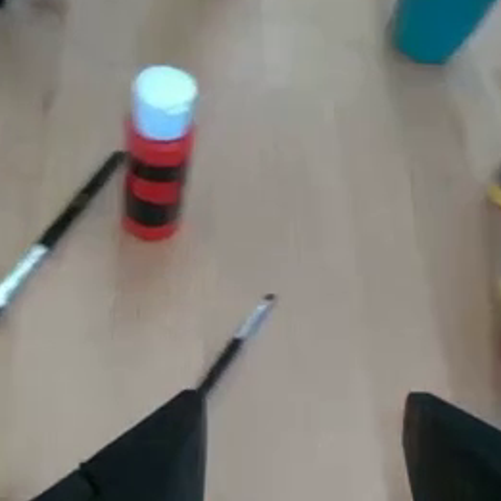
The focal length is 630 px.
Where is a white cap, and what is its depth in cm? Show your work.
Pixel: (166, 87)
Edges: (165, 66), (165, 139)
Apparent size = 139 - 66 = 73 px
Physical size ~ 3.2 cm
Depth = focal length * physical size / apparent size = 630 * 3.2 / 73 = 27.6 cm
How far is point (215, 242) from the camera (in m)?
0.365
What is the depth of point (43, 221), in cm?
34.8
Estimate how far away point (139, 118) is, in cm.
28.8
